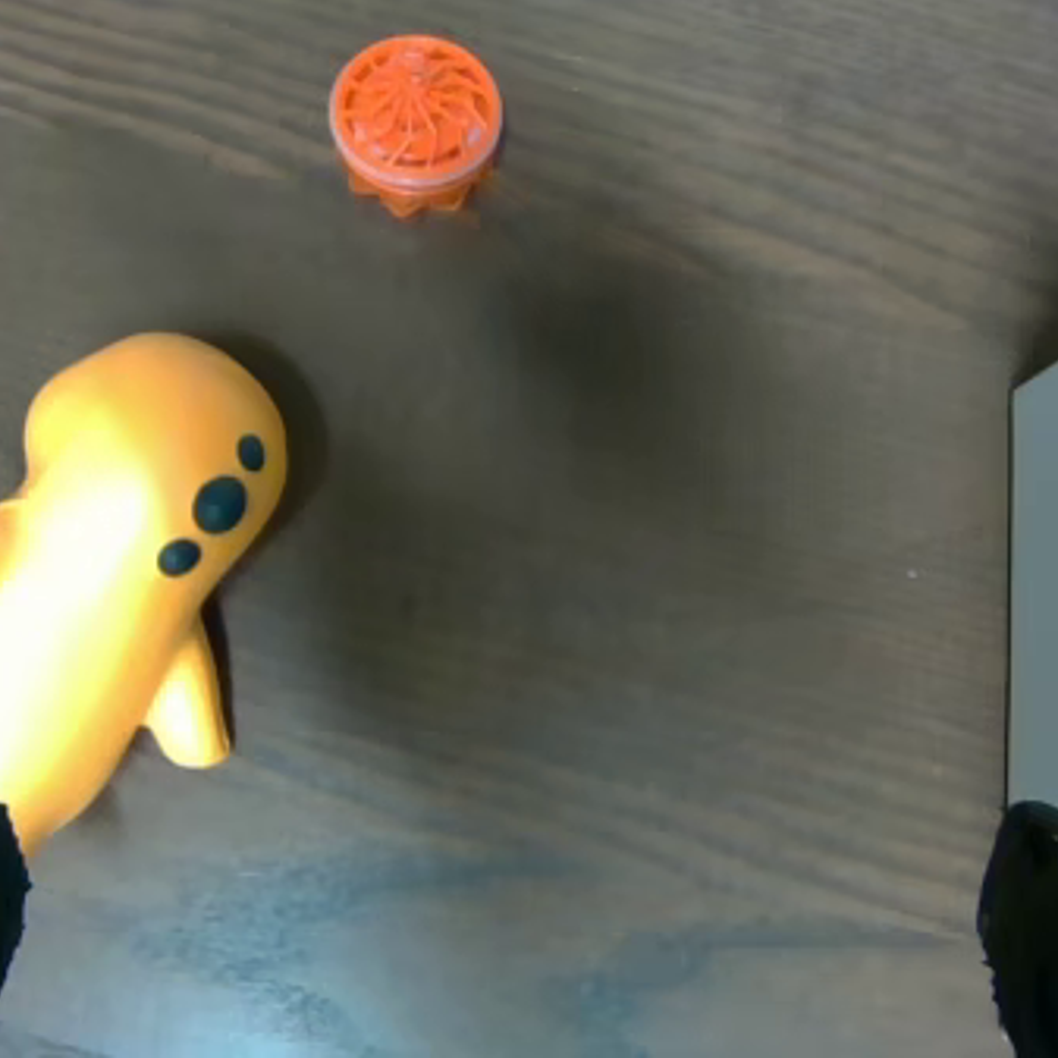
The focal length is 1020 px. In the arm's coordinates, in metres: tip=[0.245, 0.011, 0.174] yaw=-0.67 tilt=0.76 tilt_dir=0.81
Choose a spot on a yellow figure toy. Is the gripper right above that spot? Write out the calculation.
Yellow figure toy: pixel (29, 651)
Where the gripper would land: (423, 824)
Gap right in the picture ~ -0.088 m
Gap up in the picture ~ 0.035 m
Picture right, in the arm's axes = (cos(yaw), sin(yaw)) = (cos(-0.67), sin(-0.67)) = (0.784, -0.621)
Picture up, in the arm's axes = (-sin(yaw), cos(yaw)) = (0.621, 0.784)
Move = gap right * picture right + gap up * picture up = -0.088 * (0.784, -0.621) + 0.035 * (0.621, 0.784) = (-0.047, 0.082) m
New position = tip + move = (0.245, 0.011) + (-0.047, 0.082) = (0.198, 0.093) m
Distance to move = sqrt((-0.047)**2 + 0.082**2) = 0.095 m
Lined up (within 0.02 m)? 0.095 >= 0.02, so no
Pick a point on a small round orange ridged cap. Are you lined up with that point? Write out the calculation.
Small round orange ridged cap: pixel (412, 105)
Where the gripper would land: (423, 824)
Gap right in the picture ~ -0.011 m
Gap up in the picture ~ 0.203 m
Picture right, in the arm's axes = (cos(yaw), sin(yaw)) = (cos(-0.67), sin(-0.67)) = (0.784, -0.621)
Picture up, in the arm's axes = (-sin(yaw), cos(yaw)) = (0.621, 0.784)
Move = gap right * picture right + gap up * picture up = -0.011 * (0.784, -0.621) + 0.203 * (0.621, 0.784) = (0.117, 0.166) m
New position = tip + move = (0.245, 0.011) + (0.117, 0.166) = (0.362, 0.177) m
Distance to move = sqrt(0.117**2 + 0.166**2) = 0.203 m
Lined up (within 0.02 m)? 0.203 >= 0.02, so no
